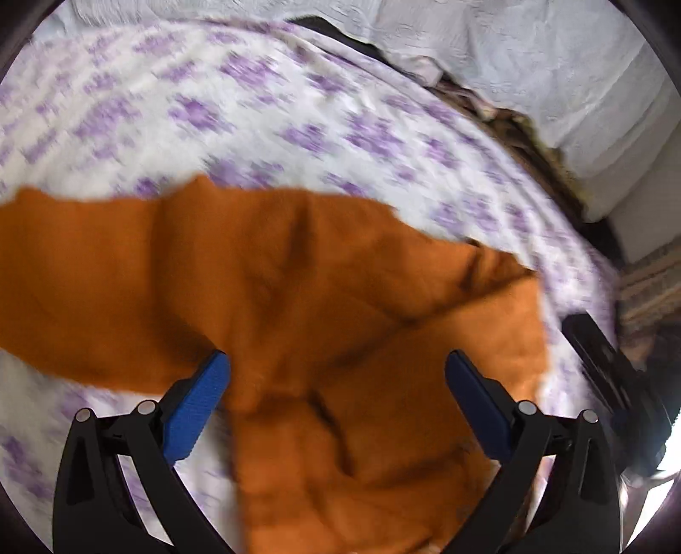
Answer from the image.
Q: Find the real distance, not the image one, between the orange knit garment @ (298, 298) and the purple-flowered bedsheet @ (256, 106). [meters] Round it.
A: Around 0.18 m.
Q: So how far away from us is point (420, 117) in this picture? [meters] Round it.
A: Around 0.27 m.
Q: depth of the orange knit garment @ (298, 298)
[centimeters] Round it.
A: Around 14 cm.
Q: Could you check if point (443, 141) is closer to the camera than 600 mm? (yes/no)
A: Yes.
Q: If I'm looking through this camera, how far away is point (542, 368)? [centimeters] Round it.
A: Around 21 cm.
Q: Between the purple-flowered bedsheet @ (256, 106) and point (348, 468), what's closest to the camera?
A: Point (348, 468).
